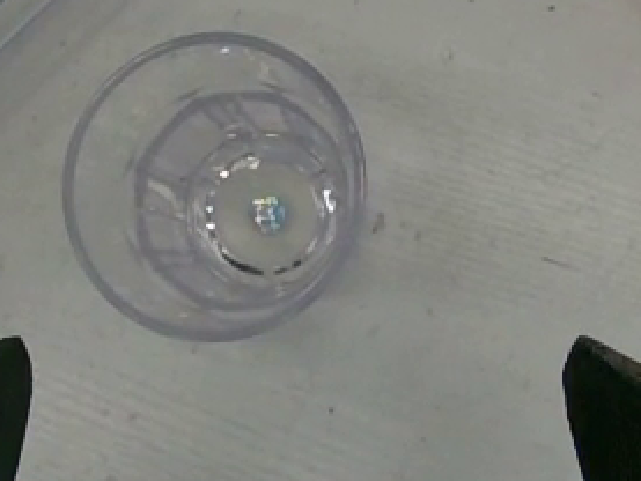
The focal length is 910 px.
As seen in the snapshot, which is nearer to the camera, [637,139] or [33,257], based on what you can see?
[637,139]

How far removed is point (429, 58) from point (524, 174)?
5.3 centimetres

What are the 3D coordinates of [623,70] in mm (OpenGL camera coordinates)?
(104, 59, -315)

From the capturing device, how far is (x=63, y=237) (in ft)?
1.104

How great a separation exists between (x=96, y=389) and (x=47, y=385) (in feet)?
0.062

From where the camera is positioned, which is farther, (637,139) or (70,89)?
(70,89)

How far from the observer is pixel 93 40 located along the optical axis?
1.114 ft

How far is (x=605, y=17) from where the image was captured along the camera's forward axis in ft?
1.039

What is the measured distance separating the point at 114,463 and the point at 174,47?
153 mm

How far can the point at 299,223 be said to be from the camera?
325 millimetres

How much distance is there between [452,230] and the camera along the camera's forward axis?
31.9 cm

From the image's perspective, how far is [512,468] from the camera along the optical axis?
31.2 cm

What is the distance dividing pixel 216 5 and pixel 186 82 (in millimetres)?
30

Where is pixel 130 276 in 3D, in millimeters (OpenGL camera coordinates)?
(-70, -13, -332)

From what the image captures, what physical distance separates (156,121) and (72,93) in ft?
0.114

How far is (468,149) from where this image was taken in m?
0.320

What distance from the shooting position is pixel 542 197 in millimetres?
316

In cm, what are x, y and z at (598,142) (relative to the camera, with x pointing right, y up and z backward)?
(9.5, 3.4, -31.4)

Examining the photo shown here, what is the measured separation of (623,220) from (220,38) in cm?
15.7

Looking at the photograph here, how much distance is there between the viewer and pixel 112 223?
0.334 metres
